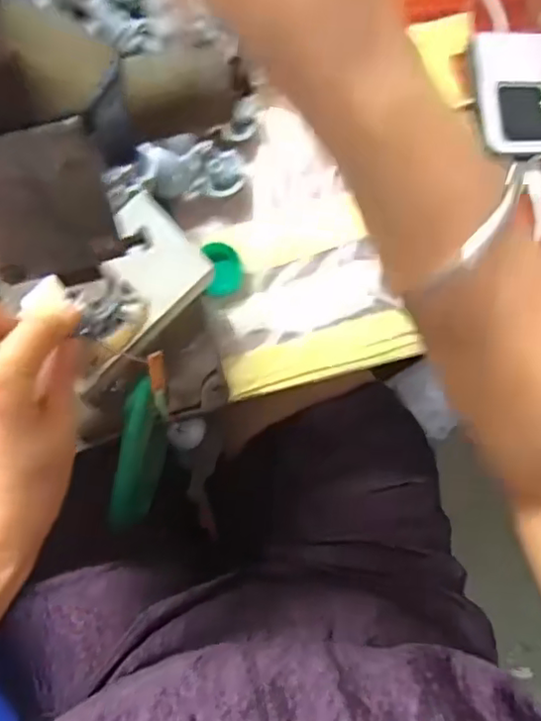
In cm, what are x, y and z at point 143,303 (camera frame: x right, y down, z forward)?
(-7.1, -3.0, 35.6)

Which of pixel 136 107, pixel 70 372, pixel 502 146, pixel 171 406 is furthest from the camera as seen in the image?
pixel 502 146

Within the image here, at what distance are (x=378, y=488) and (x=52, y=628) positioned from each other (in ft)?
0.89

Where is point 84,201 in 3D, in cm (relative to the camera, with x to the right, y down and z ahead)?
(-6.3, -5.3, 22.0)

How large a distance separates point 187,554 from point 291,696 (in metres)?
0.37

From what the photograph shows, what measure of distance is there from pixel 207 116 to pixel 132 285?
0.460 ft

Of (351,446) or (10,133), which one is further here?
(351,446)

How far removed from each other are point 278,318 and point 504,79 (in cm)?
22.8

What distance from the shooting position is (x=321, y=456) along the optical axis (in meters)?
0.49

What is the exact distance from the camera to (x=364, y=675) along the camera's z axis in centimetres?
23.3

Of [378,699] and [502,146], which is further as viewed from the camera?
[502,146]

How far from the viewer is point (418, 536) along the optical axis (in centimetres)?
47.5

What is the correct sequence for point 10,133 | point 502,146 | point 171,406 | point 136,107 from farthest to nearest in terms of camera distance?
point 502,146, point 171,406, point 136,107, point 10,133

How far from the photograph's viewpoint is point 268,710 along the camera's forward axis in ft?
0.73

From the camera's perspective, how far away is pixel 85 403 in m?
0.36

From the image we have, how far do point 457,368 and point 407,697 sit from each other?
0.13m

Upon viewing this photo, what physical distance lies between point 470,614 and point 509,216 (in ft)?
1.27

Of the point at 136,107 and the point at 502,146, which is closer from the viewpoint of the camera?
the point at 136,107

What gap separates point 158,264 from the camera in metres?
0.36

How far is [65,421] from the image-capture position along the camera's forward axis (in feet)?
0.99

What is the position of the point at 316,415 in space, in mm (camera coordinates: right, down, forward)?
(38, 47, 503)

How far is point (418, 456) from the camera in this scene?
47.1 centimetres

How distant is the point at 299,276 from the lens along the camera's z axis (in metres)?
0.43
